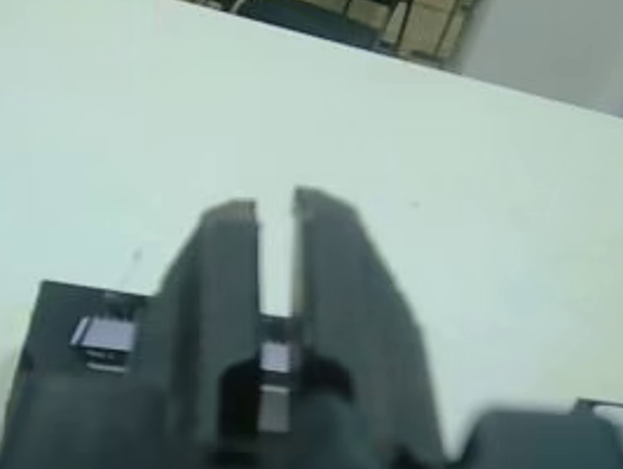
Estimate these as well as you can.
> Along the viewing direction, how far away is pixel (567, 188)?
Depth: 525 millimeters.
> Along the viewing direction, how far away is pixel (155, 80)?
Depth: 474 millimeters.
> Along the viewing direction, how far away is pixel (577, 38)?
Depth: 2903 millimeters.
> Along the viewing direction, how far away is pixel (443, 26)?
Depth: 3136 millimeters.
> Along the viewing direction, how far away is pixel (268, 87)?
Depth: 534 millimeters.
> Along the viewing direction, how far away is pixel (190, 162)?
Depth: 379 millimeters.
